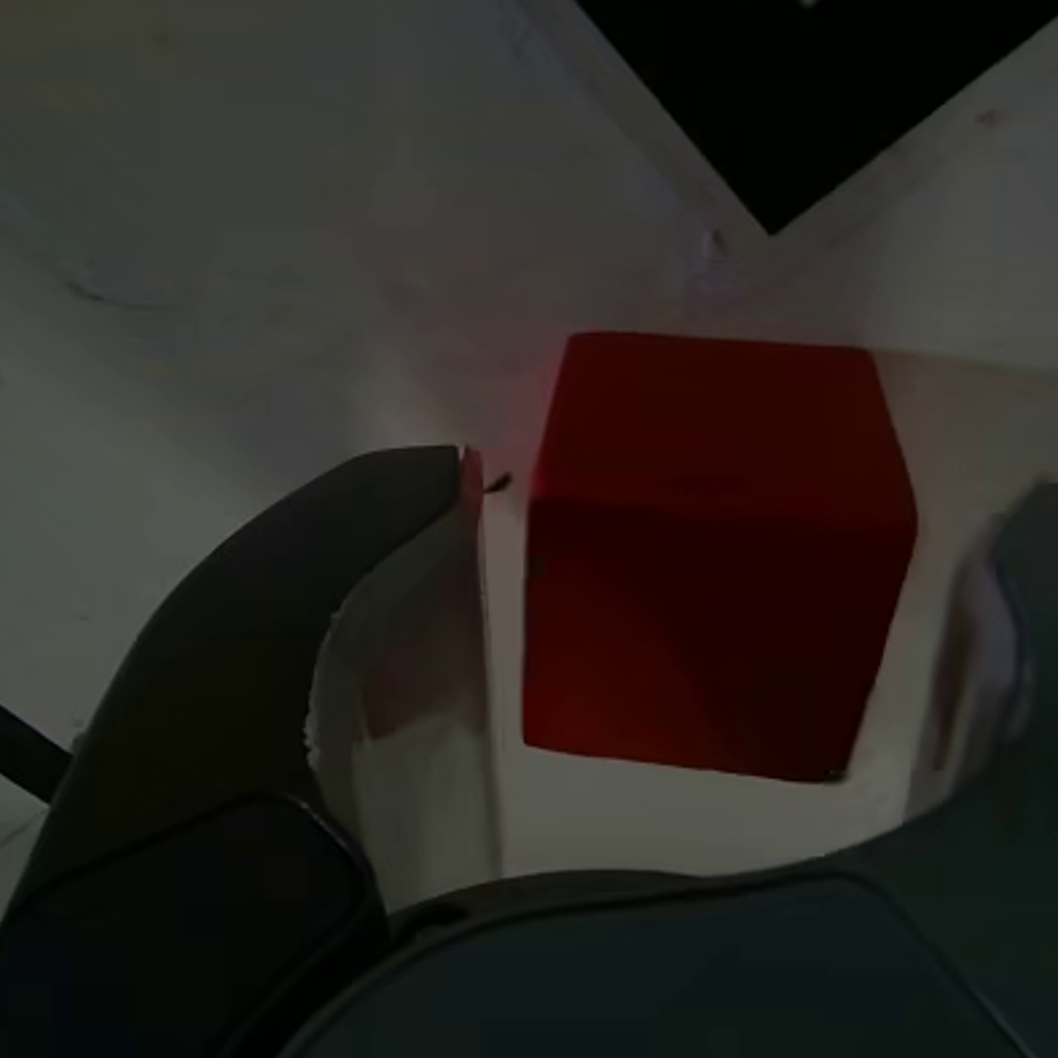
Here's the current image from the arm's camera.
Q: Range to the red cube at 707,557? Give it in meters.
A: 0.107 meters
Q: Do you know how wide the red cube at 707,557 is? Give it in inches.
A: 1.5 inches
